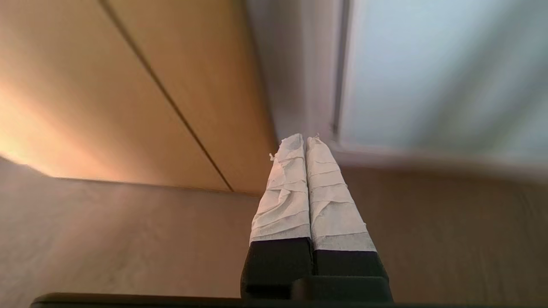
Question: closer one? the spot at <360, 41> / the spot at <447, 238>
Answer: spot at <360, 41>

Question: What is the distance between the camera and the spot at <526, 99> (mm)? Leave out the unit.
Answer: 552

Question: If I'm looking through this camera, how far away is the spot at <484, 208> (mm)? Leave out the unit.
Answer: 738

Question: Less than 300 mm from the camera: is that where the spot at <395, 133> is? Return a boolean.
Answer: False

